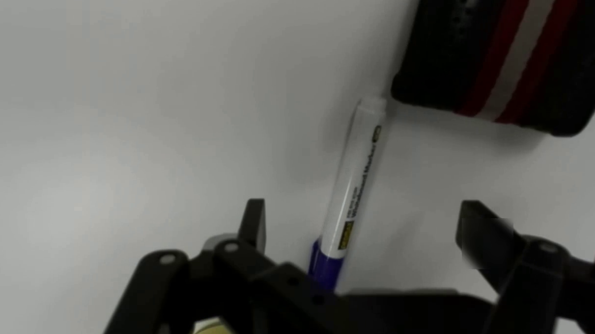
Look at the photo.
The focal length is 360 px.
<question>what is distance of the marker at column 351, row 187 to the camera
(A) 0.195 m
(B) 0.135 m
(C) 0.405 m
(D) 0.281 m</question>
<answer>(A) 0.195 m</answer>
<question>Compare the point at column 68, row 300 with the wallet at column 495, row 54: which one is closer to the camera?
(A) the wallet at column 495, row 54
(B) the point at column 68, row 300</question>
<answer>(A) the wallet at column 495, row 54</answer>
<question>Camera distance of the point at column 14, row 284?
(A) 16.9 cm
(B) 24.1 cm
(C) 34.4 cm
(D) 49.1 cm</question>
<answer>(B) 24.1 cm</answer>
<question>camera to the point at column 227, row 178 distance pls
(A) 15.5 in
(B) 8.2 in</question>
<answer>(B) 8.2 in</answer>
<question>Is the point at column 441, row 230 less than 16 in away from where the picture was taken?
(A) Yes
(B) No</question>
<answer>(A) Yes</answer>
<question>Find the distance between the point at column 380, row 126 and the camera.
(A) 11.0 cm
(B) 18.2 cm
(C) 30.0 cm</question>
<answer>(B) 18.2 cm</answer>
